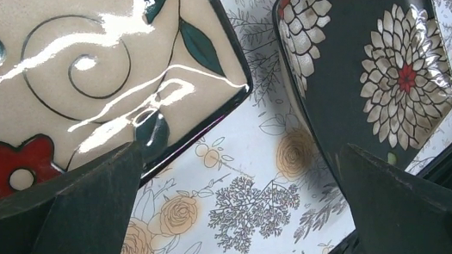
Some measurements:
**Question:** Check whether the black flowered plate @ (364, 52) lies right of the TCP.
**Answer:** yes

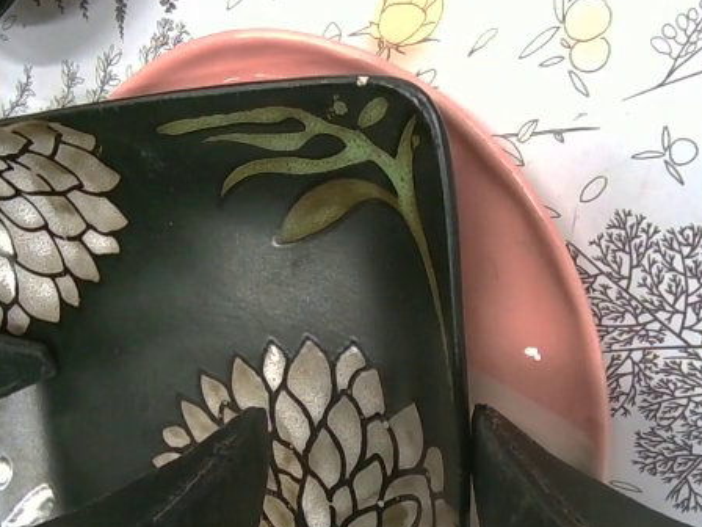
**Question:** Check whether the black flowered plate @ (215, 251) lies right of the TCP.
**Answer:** no

